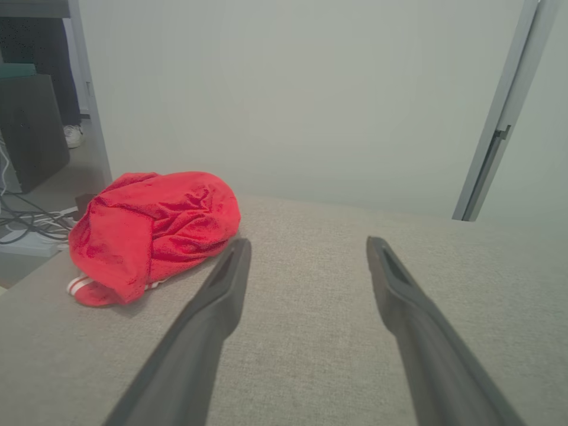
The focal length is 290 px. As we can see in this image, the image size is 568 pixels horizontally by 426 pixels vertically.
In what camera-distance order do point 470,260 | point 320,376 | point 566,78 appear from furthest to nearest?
1. point 566,78
2. point 470,260
3. point 320,376

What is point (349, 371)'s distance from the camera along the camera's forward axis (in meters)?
0.213

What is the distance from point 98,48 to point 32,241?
692mm

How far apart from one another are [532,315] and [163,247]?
37.5cm

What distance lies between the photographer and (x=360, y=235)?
0.394 meters

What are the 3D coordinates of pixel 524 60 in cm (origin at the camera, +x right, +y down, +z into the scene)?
(52.9, -34.1, 59.0)

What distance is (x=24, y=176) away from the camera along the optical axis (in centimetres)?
137.9

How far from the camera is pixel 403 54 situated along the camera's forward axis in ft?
2.048

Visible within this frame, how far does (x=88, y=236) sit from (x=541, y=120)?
2.946ft

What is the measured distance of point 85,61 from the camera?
2.412 feet

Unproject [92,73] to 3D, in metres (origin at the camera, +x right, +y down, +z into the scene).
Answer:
(-0.460, -0.337, 0.750)

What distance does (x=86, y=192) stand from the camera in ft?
4.796

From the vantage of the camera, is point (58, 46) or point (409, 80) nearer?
point (409, 80)

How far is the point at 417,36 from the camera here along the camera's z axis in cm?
60.5

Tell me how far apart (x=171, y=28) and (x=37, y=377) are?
705mm

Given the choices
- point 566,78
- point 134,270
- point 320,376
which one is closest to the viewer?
point 320,376

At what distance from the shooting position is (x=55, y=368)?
0.731 feet

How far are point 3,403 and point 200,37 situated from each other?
0.706 metres

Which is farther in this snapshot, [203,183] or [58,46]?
[58,46]

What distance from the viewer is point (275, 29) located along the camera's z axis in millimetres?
648

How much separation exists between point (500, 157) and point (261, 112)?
608mm

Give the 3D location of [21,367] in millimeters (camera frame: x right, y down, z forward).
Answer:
(-198, 116, 225)

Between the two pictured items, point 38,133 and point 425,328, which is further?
point 38,133
